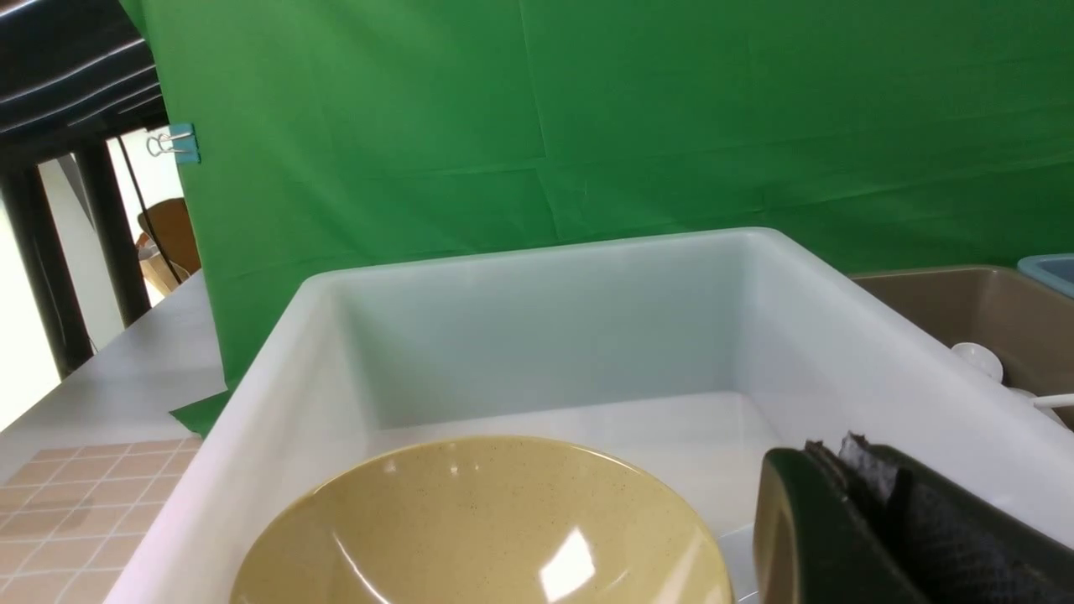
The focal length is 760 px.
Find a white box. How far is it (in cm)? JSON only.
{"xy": [537, 258], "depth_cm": 63.9}
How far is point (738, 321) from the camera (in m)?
0.663
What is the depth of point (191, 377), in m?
0.843
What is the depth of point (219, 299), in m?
0.697
